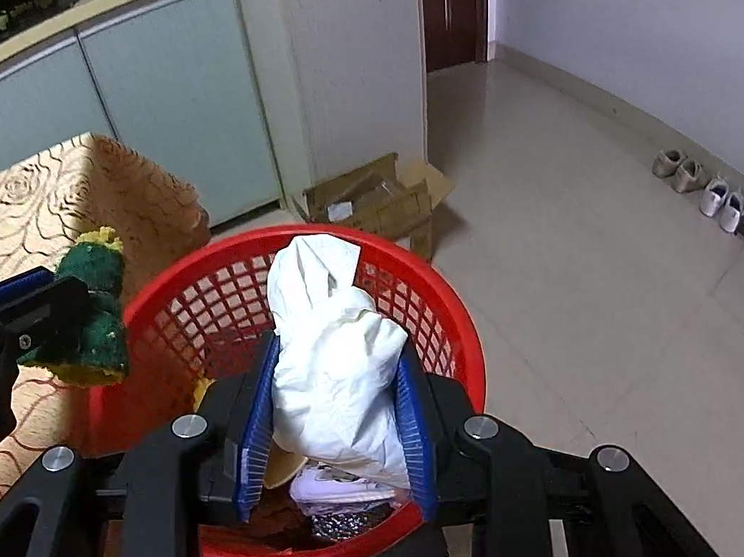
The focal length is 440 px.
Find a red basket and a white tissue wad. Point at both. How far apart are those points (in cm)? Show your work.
Red basket: at (196, 321), depth ≈ 27.9 cm
White tissue wad: at (339, 354), depth ≈ 9.8 cm
Gap in the image plane ≈ 9.9 cm
Depth gap = 27.9 − 9.8 = 18.1 cm
Straight-line distance = √(gap in the image plane² + depth gap²) = √(9.9² + 18.1²) = 20.6 cm
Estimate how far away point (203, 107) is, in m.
1.040
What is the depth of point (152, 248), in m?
0.528
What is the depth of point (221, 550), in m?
0.141
